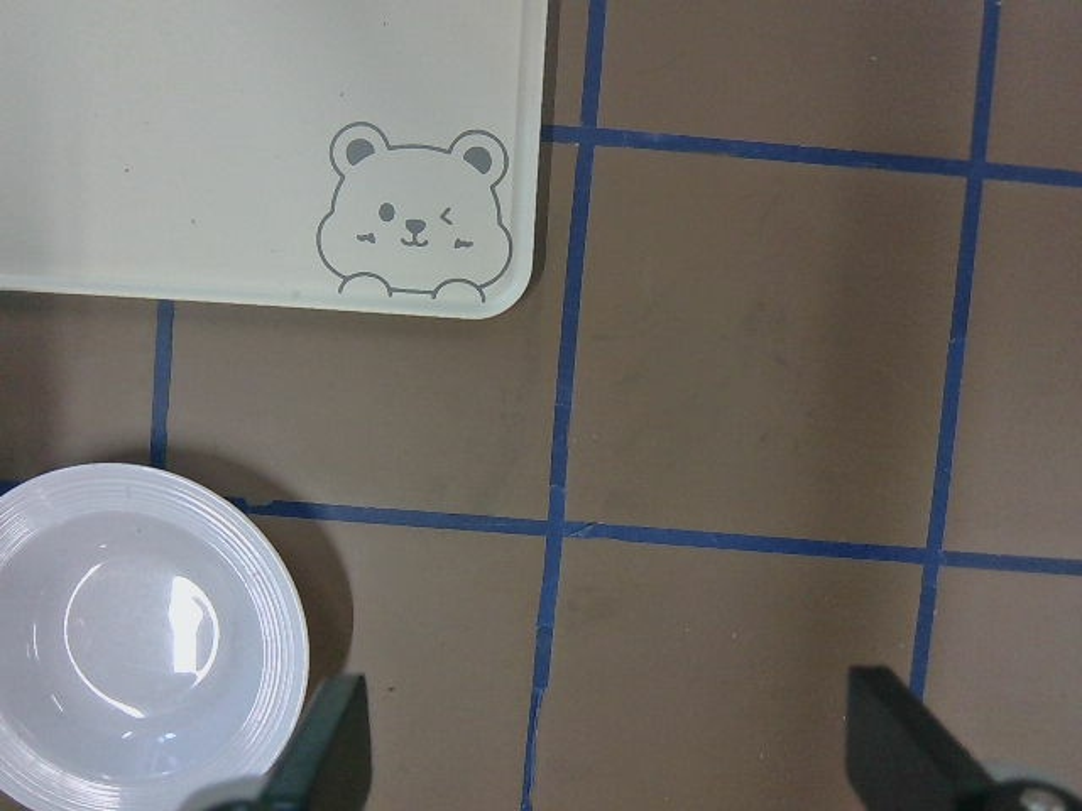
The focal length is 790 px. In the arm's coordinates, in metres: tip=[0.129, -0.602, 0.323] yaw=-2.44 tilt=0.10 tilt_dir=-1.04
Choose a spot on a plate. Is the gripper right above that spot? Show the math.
Plate: pixel (156, 637)
Going straight down, the gripper lands at: (557, 493)
Gap right in the picture ≈ -0.249 m
Gap up in the picture ≈ -0.083 m
Picture right, in the arm's axes = (cos(yaw), sin(yaw)) = (cos(-2.44), sin(-2.44)) = (-0.764, -0.645)
Picture up, in the arm's axes = (-sin(yaw), cos(yaw)) = (0.645, -0.764)
Move = gap right × picture right + gap up × picture up = -0.249 × (-0.764, -0.645) + (-0.083) × (0.645, -0.764) = (0.137, 0.224) m
Target = tip + move = (0.129, -0.602) + (0.137, 0.224) = (0.266, -0.378) m
Distance to move = √(0.137² + 0.224²) = 0.263 m
Lined up (within 0.02 m)? 0.263 ≥ 0.02, so no
